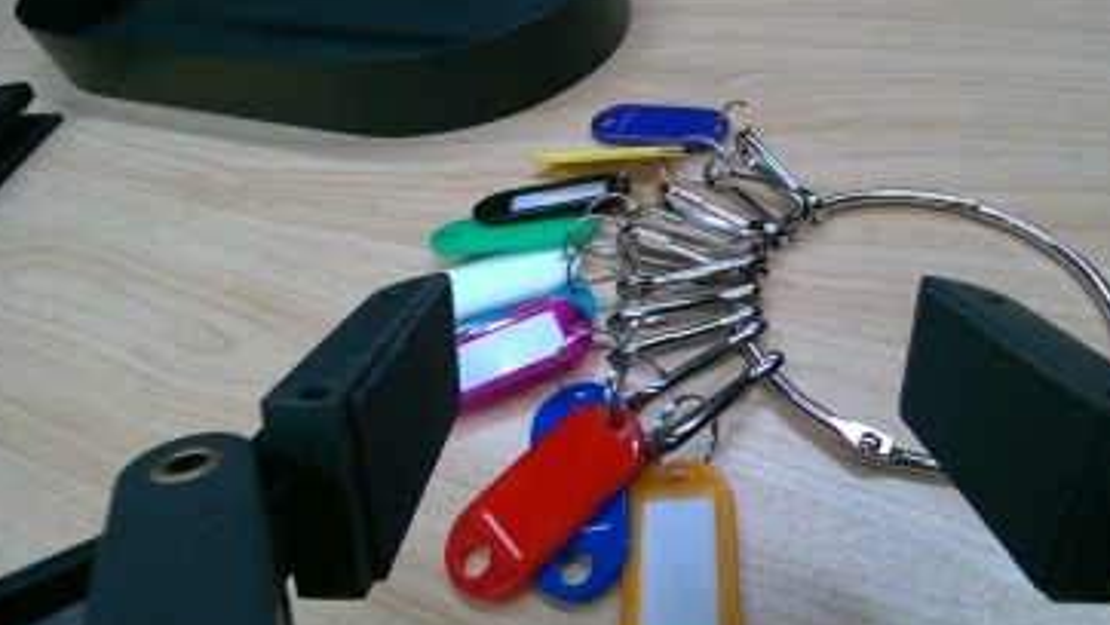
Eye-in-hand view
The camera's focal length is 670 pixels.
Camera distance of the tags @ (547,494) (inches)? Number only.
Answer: 5.2
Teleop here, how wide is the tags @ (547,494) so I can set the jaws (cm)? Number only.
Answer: 1.9
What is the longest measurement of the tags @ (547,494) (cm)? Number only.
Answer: 4.8
